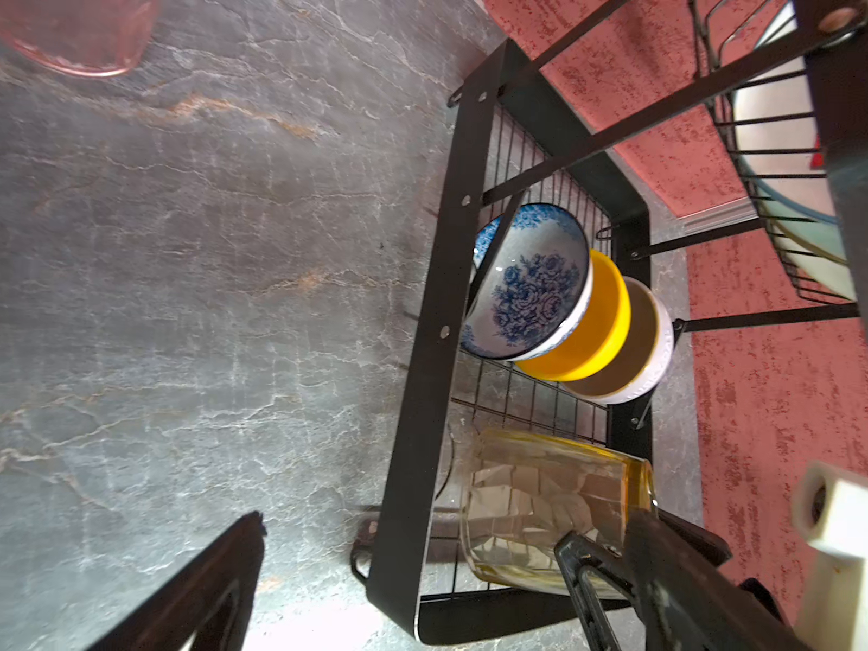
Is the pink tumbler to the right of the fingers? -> no
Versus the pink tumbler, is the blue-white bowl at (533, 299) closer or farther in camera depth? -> farther
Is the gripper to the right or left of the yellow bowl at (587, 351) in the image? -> left
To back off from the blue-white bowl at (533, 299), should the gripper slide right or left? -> left
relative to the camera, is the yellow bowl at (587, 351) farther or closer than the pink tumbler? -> farther
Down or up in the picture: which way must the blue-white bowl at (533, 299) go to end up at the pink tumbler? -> up
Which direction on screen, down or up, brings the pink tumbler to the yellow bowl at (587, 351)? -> down
